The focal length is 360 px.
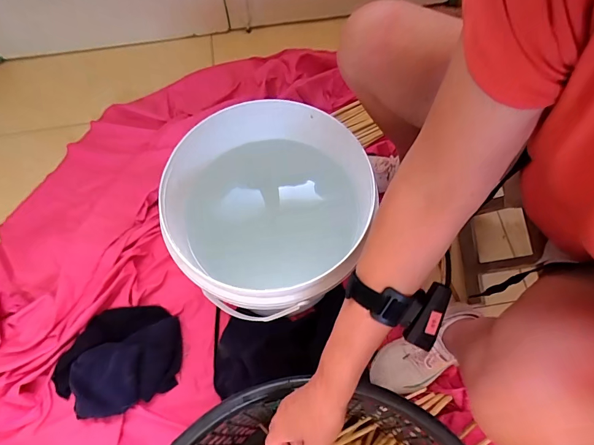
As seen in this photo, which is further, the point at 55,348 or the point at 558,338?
the point at 55,348

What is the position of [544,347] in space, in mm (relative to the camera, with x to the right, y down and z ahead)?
(200, 101, 289)

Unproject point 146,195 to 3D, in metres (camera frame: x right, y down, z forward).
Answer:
(-0.328, -0.058, 0.788)

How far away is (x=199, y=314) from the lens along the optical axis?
715 mm

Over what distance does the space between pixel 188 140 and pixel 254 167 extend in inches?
6.08

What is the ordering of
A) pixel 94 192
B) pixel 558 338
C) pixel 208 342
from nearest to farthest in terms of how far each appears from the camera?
pixel 558 338, pixel 208 342, pixel 94 192

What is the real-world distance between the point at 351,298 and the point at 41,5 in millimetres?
1017

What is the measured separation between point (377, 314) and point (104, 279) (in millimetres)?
583

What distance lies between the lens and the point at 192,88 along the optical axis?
0.894 m

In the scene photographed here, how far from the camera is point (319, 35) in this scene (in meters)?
1.016

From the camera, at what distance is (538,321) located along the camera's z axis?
32.2 centimetres

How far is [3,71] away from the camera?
0.954 m

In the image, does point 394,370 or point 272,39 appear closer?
point 394,370

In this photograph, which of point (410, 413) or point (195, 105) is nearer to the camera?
point (410, 413)

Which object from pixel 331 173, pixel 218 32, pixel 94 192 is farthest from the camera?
pixel 218 32

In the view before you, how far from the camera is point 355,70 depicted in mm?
444

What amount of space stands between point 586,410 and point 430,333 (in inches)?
5.41

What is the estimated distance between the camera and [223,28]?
958 mm

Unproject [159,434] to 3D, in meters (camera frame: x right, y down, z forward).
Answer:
(-0.252, 0.391, 0.648)

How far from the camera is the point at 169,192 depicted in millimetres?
519

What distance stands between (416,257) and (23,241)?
0.809 meters

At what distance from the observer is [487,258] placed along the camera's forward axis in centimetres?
80.9

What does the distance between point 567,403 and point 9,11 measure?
1.250 meters
